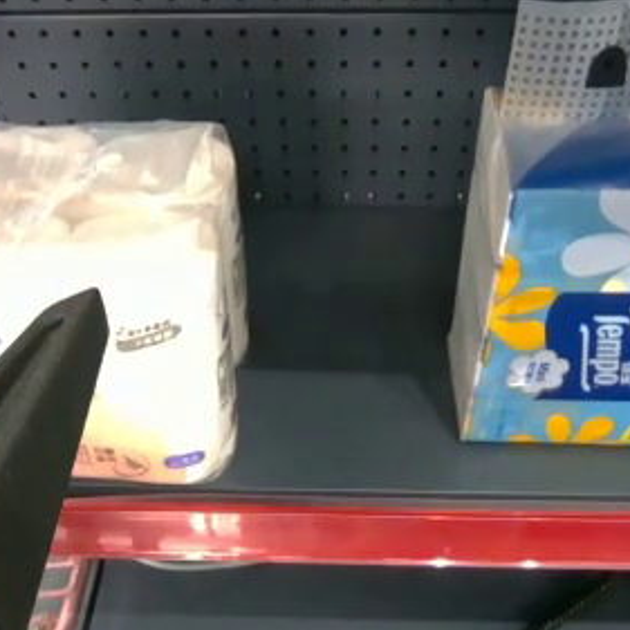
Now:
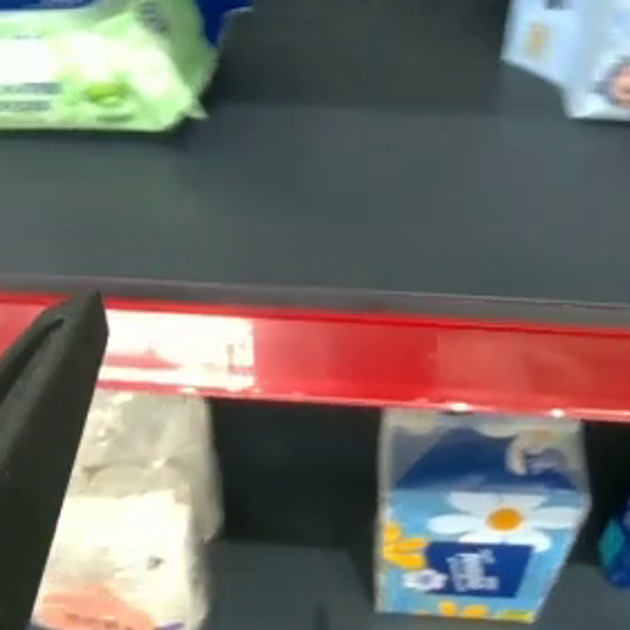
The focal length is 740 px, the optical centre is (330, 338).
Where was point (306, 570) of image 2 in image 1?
[362, 398]
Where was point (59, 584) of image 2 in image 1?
hidden
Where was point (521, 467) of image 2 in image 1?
out of view
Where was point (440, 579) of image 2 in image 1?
[560, 370]
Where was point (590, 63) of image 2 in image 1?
out of view
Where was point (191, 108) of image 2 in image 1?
out of view
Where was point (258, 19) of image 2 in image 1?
out of view
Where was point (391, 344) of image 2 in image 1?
out of view
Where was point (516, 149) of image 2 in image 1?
out of view
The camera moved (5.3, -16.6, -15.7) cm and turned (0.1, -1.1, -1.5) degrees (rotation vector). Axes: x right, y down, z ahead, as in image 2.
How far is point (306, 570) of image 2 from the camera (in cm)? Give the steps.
Same point in image 1: (362, 398)
Lens distortion: small
With the camera's turn undone = (362, 398) rotated by (-0.1, 1.1, 1.5) degrees = (375, 400)
Parallax in y = 400 - 570 = -170 px
Pixels from centre = 400 - 338 = 62 px
Depth = (focal length * move down - pixels from centre * move ahead) / parallax = (740 * (-16.6) - 62 * (-15.7)) / (-170) = (-12284 - (-973.4)) / (-170) = -11310.6 / (-170) = 66.5 cm
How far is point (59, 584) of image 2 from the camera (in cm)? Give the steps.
Same point in image 1: hidden, so can't triangulate
Estimated depth: about 55.8 cm
